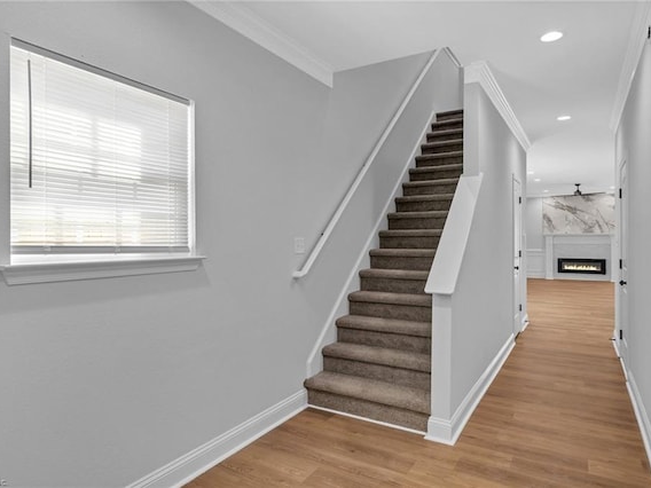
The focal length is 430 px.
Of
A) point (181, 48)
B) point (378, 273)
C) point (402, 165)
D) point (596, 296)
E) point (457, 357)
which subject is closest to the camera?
point (181, 48)

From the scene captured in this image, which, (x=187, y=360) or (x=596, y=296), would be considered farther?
(x=596, y=296)

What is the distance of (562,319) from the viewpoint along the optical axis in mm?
6618

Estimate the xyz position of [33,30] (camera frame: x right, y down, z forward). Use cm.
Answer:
(-105, -77, 156)

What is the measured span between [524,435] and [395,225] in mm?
2330

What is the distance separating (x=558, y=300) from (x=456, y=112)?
187 inches

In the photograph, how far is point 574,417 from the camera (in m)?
2.98

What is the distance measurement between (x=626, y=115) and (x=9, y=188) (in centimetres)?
446

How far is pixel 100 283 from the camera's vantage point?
1.78m

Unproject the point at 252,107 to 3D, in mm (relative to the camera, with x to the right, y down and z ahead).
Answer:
(-436, -822, 2571)

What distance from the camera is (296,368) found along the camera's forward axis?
9.96ft

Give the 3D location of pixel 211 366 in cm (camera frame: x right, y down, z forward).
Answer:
(-62, 66, 233)

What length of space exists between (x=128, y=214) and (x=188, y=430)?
1.13 m

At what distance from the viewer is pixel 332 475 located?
7.34 ft

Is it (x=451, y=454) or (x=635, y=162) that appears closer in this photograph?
(x=451, y=454)

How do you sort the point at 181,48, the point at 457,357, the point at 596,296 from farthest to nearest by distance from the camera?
1. the point at 596,296
2. the point at 457,357
3. the point at 181,48

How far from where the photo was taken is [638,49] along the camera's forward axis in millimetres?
2774

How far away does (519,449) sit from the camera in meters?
2.51

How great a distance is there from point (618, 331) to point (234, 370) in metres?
4.46

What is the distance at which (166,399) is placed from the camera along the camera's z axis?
2.08 meters

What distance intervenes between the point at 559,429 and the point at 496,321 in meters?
1.36

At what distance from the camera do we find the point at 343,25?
99.7 inches
